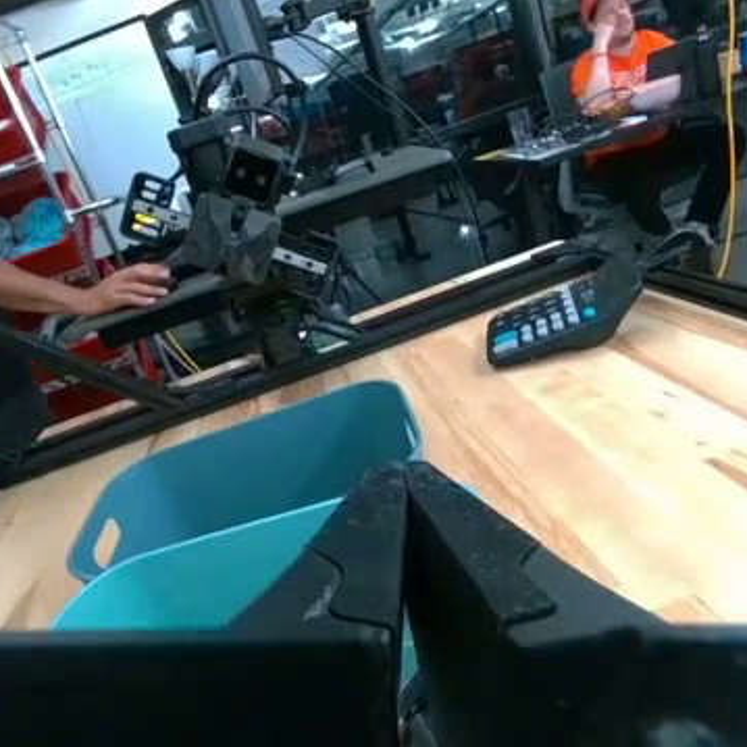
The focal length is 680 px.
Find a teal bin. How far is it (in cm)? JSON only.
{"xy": [277, 465], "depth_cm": 47.0}
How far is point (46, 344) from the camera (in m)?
0.73
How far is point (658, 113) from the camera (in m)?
2.38
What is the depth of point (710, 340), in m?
0.53
